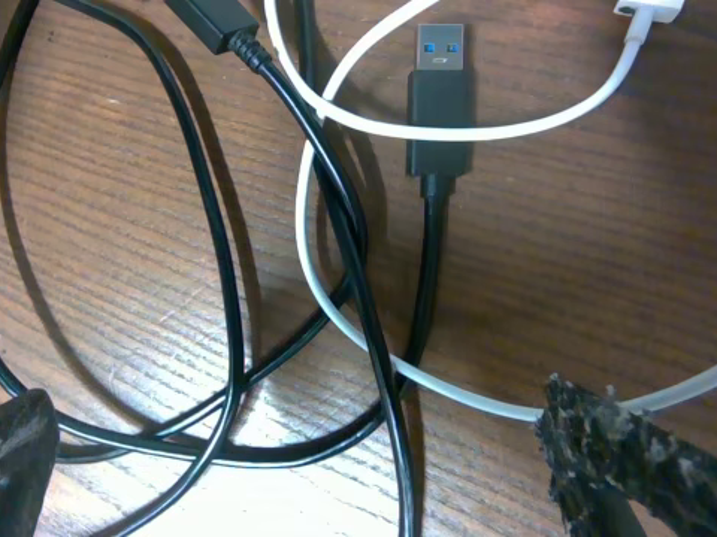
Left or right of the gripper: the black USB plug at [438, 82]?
right

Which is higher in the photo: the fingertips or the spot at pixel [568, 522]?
the fingertips

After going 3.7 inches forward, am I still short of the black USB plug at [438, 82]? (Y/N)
N

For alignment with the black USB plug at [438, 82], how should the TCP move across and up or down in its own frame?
1.5 inches right, 2.5 inches up

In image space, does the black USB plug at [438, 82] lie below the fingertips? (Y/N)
N

